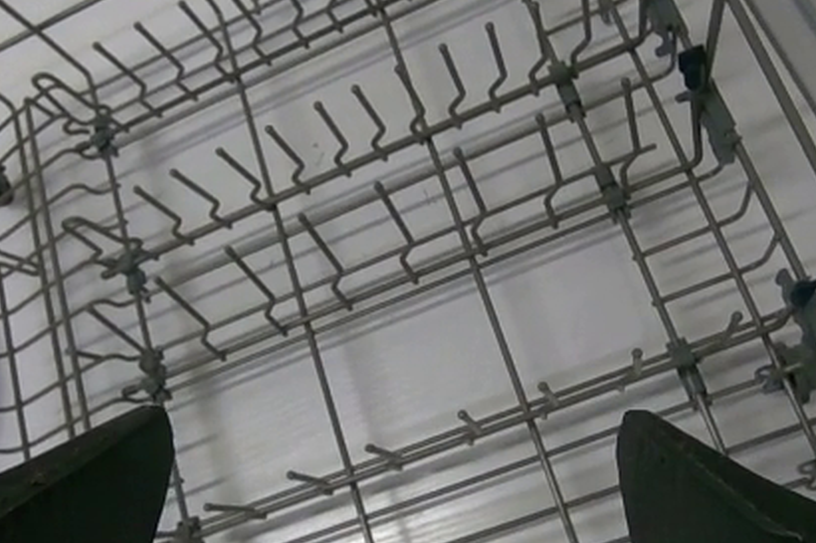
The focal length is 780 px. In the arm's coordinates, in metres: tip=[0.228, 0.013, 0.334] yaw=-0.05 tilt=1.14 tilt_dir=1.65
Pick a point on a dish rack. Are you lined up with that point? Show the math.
Dish rack: pixel (407, 174)
Going straight down, the gripper lands at: (570, 490)
Error right in the picture ≈ -0.097 m
Error up in the picture ≈ 0.205 m
Picture right, in the arm's axes = (cos(yaw), sin(yaw)) = (cos(-0.05), sin(-0.05)) = (0.999, -0.050)
Picture up, in the arm's axes = (-sin(yaw), cos(yaw)) = (0.050, 0.999)
Move = error right × picture right + error up × picture up = -0.097 × (0.999, -0.050) + 0.205 × (0.050, 0.999) = (-0.087, 0.210) m
Target = tip + move = (0.228, 0.013) + (-0.087, 0.210) = (0.141, 0.223) m
Distance to move = √((-0.087)² + 0.210²) = 0.227 m
Lined up (within 0.02 m)? 0.227 ≥ 0.02, so no
